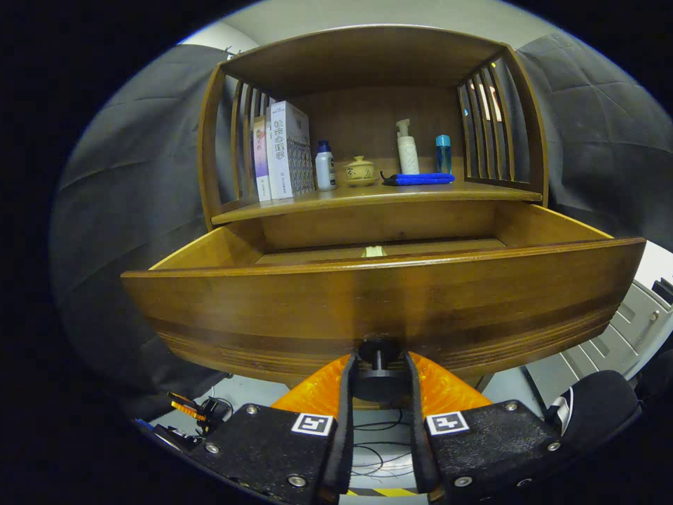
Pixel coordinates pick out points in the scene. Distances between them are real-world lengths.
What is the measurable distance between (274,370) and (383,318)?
12.4 centimetres

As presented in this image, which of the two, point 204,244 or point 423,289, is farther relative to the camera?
point 204,244

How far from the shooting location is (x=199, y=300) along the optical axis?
15.9 centimetres

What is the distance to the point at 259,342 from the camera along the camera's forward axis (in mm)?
165

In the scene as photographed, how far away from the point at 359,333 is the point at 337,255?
0.263 meters

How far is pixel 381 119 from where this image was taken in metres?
0.527

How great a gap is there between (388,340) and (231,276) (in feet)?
0.377

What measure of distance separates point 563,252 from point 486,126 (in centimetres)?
44.4

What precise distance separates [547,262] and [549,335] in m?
0.094

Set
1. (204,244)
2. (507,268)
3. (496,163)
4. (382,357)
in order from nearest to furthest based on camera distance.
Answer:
(507,268) → (382,357) → (204,244) → (496,163)

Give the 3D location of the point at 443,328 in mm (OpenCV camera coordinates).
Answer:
(69, 58, 133)

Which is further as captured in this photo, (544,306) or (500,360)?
(500,360)

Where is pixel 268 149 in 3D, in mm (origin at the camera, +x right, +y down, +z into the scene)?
(-157, -250, 434)

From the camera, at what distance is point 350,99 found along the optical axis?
516mm

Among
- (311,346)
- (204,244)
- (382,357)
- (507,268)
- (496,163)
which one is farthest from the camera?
(496,163)

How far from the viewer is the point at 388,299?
0.130 metres

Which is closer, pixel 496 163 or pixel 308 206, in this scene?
pixel 308 206

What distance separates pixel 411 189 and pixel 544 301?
0.925 feet

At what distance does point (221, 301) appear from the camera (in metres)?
0.154

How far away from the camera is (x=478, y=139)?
0.409 meters

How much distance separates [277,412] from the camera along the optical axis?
0.217ft

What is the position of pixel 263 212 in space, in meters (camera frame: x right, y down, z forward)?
(-0.112, -0.069, 0.331)

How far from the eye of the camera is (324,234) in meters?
0.447
